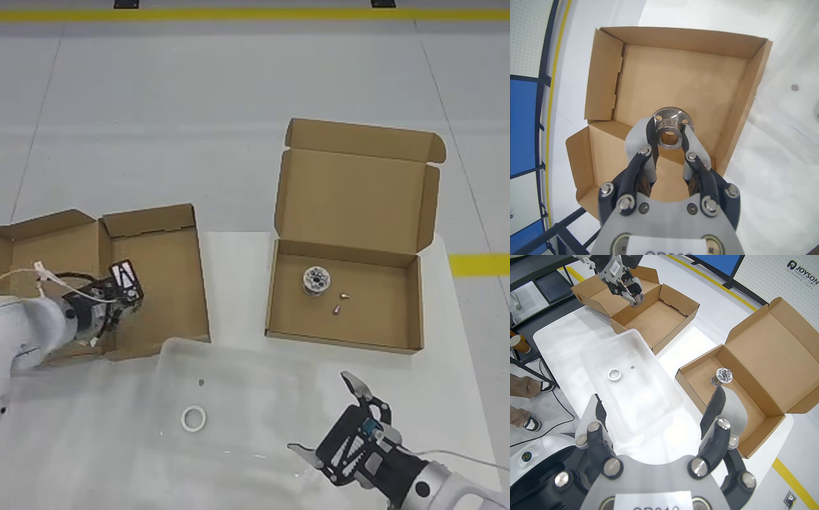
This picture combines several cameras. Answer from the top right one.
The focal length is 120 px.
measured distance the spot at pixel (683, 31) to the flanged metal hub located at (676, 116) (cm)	14.5
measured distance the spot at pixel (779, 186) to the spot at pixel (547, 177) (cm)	222.3
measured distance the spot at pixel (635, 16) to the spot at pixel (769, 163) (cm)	117.1
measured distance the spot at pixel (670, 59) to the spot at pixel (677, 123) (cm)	17.8
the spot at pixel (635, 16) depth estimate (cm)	82.5
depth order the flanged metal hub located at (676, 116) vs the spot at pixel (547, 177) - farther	spot at pixel (547, 177)
